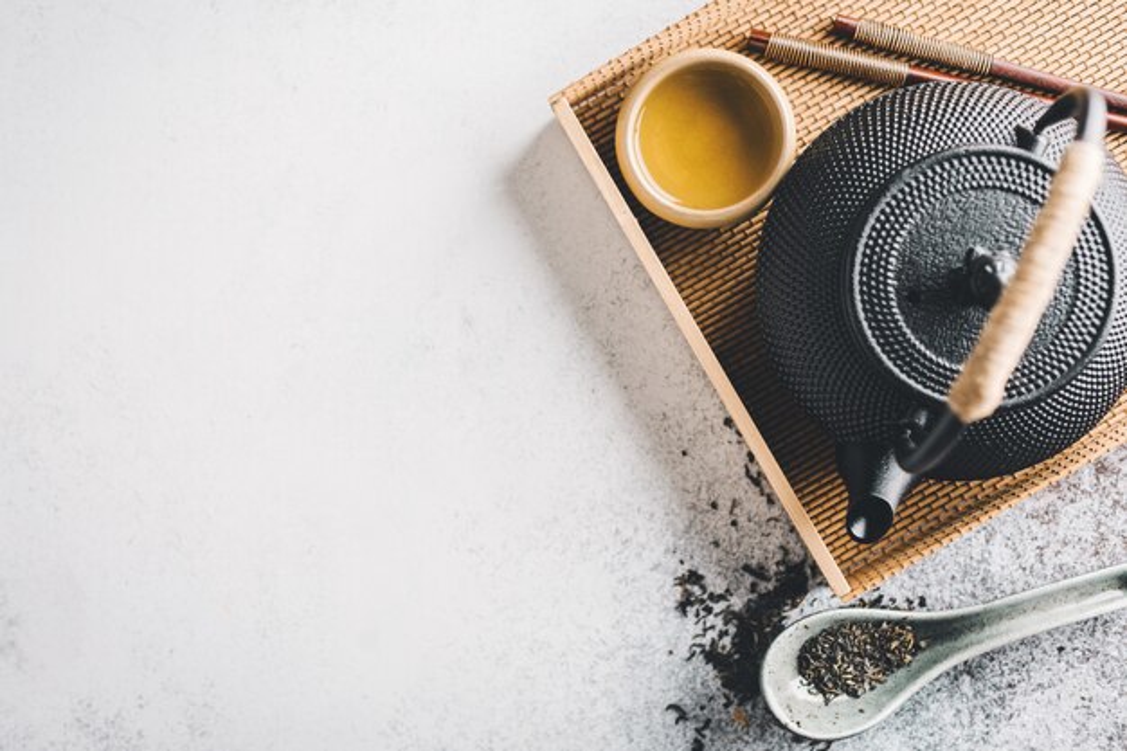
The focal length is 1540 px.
<question>Any idea how wide the teapot lid is, in millimetres? A rough figure will do. Spell it out.</question>
<answer>ninety-four millimetres</answer>
<question>Is the teapot spout's width under 12 millimetres? (Y/N)</question>
<answer>N</answer>
<question>is the yellow ceramic cup thinner than 200 millimetres across
(Y/N)</question>
<answer>Y</answer>
<question>Which is bigger, the rattan wrapped handle or the wooden tray edge @ (701, 348)?</question>
<answer>the wooden tray edge</answer>
<question>Q: distance between the teapot spout @ (872, 487) and the rattan wrapped handle @ (1030, 285), in millimetres? A rough figure will do. Spell it out.</question>
<answer>one hundred twenty millimetres</answer>
<question>As seen in the photo, which lies farther from the camera: the yellow ceramic cup or the rattan wrapped handle?</question>
<answer>the yellow ceramic cup</answer>
<question>I'm trying to tell which is farther from the camera, the wooden tray edge @ (701, 348) or the teapot lid.</question>
<answer>the wooden tray edge</answer>
